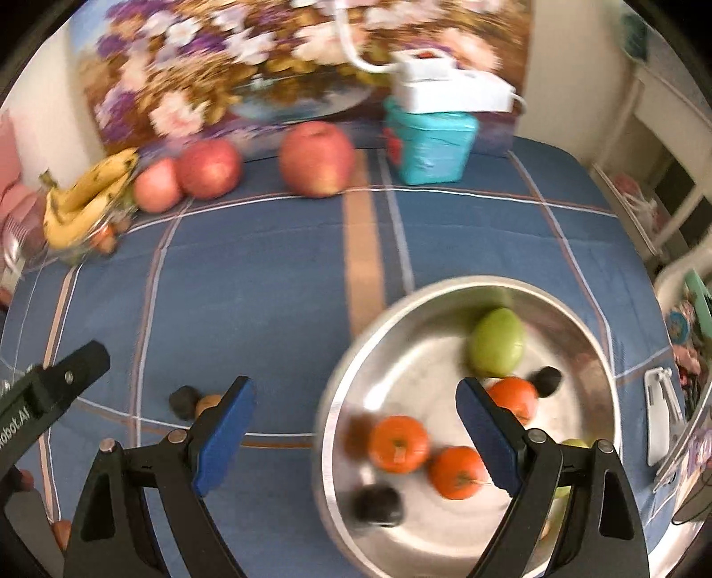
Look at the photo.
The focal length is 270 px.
> Estimate how far from the lens the spot at (449, 238) is. Tell me briefly.
0.227 meters, roughly.
> What is the distance between the camera and the spot at (316, 170)? Tell me briefly.
Approximately 0.223 meters.
> Seen from the camera, which is farther off, the spot at (548, 225) or the spot at (422, 521)? Tell me briefly.
The spot at (548, 225), I'd say.
> What's the distance to the spot at (261, 381) from the camera position? Answer in a sentence.
The camera is 0.181 meters from the spot at (261, 381).
> Please report the distance between the lens and the spot at (555, 200). Tell me briefly.
Depth: 0.267 meters.
> What's the distance between the spot at (548, 225) and the spot at (261, 381)? Answer in a sentence.
I get 0.328 meters.
> In this picture, how far from the camera is the spot at (540, 153)? Answer in a sentence.
It's roughly 0.322 meters from the lens.
